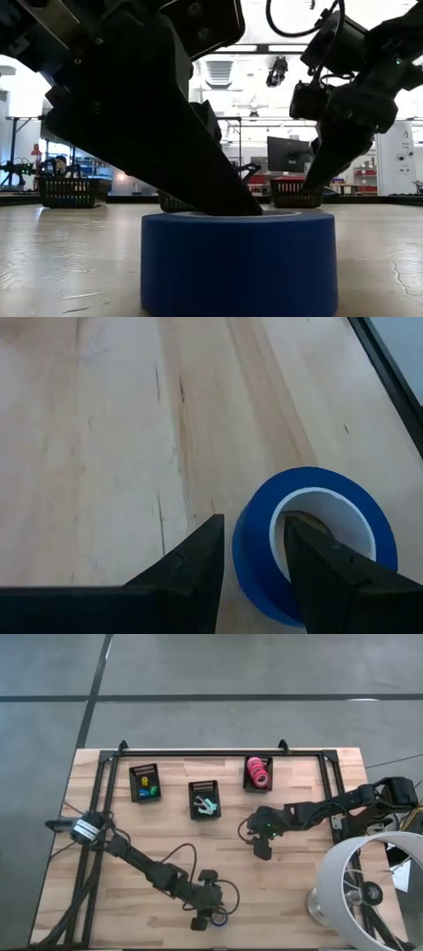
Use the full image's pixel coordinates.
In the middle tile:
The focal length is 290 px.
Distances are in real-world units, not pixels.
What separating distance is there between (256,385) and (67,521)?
11.8cm

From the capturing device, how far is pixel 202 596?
0.066 m

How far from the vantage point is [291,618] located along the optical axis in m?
0.093

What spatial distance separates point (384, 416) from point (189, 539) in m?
0.147

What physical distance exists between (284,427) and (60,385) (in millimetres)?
116

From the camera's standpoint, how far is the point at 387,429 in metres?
0.161

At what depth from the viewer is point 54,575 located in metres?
0.108

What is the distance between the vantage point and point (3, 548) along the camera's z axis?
110 mm

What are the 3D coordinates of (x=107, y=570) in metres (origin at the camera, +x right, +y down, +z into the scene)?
(-0.040, 0.036, 0.111)

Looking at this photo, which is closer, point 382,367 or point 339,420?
point 339,420

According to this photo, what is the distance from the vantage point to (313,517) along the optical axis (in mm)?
127

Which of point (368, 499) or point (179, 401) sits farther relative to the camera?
point (179, 401)

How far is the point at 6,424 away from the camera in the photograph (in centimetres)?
13.2

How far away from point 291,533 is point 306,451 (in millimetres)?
66

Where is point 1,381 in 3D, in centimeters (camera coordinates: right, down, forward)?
(-10.0, -4.5, 14.2)

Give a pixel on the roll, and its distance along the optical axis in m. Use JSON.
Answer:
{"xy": [331, 480], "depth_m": 0.115}

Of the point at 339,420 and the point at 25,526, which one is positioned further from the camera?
the point at 339,420

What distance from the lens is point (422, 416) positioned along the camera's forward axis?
165mm
